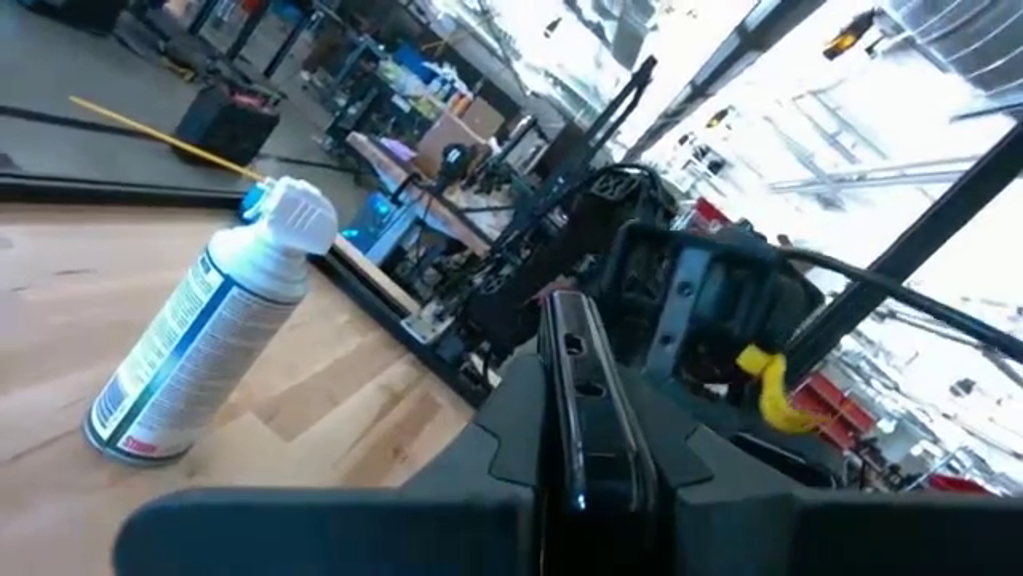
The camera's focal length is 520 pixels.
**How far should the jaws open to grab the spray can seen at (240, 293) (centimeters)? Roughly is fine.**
6

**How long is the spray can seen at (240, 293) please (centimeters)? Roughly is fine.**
22

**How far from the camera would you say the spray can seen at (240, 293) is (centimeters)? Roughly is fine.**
31

